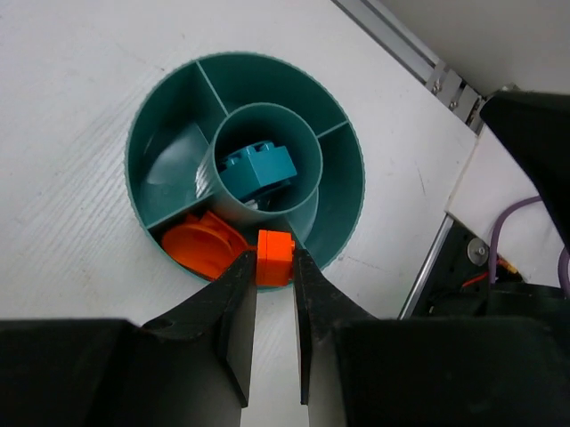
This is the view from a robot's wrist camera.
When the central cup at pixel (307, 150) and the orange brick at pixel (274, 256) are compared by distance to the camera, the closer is the orange brick.
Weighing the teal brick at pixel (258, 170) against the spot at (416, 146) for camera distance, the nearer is the teal brick at pixel (258, 170).
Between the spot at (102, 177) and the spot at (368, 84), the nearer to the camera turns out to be the spot at (102, 177).
